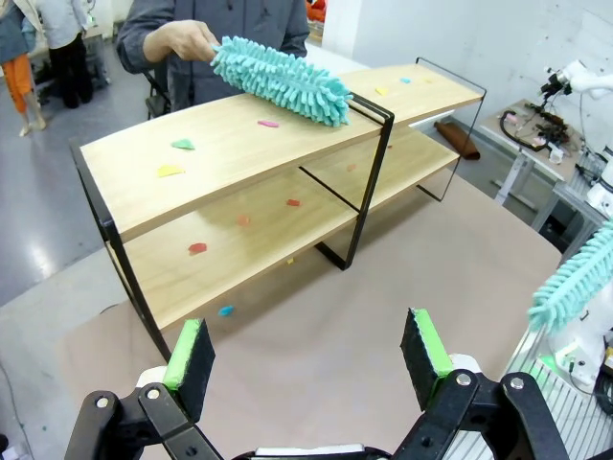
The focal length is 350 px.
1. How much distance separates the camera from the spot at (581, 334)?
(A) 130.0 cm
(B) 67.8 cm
(B) 67.8 cm
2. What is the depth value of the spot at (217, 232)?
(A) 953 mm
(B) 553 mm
(B) 553 mm
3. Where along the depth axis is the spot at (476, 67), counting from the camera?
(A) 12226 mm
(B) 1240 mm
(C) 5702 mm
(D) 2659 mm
(D) 2659 mm
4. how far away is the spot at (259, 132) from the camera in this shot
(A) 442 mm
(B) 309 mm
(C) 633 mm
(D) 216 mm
(A) 442 mm
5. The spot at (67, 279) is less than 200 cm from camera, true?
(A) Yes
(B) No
(A) Yes
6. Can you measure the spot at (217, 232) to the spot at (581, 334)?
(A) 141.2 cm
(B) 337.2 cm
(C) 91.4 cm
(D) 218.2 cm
(C) 91.4 cm
